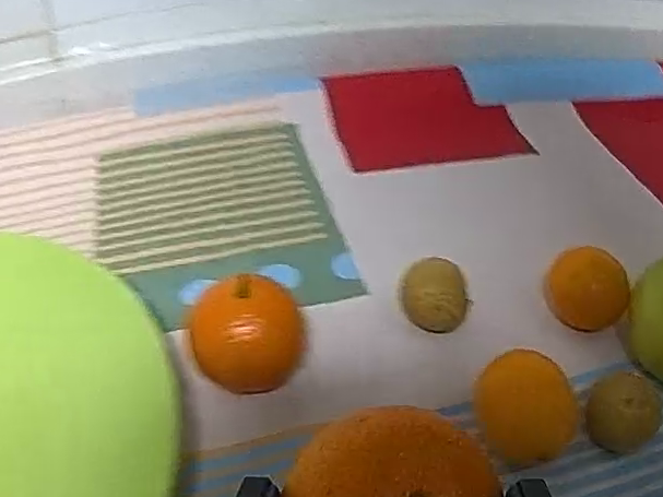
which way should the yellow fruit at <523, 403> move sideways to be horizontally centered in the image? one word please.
left

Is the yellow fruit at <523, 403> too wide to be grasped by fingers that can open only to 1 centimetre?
yes

